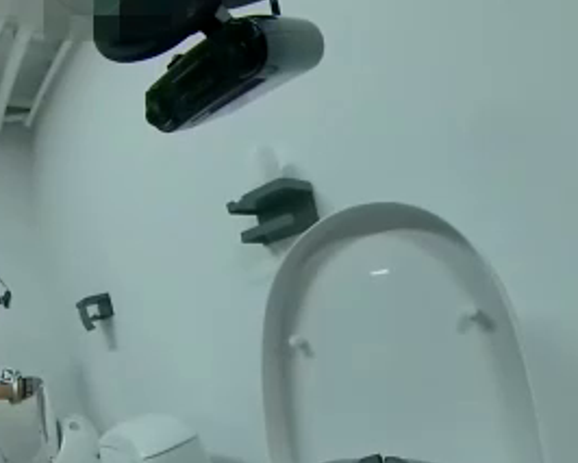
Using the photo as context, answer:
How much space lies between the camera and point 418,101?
22.12 inches

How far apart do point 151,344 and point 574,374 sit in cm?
128.3

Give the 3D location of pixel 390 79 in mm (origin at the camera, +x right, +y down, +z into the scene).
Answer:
(177, -296, 599)

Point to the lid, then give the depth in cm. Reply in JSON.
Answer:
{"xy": [392, 342], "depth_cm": 39.4}

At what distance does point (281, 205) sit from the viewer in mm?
733

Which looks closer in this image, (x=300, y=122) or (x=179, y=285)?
(x=300, y=122)

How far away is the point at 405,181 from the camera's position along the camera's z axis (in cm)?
57.5

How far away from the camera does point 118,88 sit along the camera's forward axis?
52.71 inches

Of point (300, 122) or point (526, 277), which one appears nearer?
point (526, 277)

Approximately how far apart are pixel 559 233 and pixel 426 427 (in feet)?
1.194

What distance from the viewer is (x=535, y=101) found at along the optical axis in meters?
0.431

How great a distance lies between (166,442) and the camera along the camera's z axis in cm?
73.8

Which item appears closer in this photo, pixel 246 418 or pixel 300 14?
pixel 300 14

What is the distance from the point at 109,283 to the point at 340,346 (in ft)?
4.119

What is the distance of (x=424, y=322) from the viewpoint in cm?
37.1

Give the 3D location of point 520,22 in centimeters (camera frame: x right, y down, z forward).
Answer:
(36.1, -38.5, 44.4)

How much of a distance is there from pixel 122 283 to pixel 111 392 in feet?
2.166

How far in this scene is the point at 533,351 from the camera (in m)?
0.413
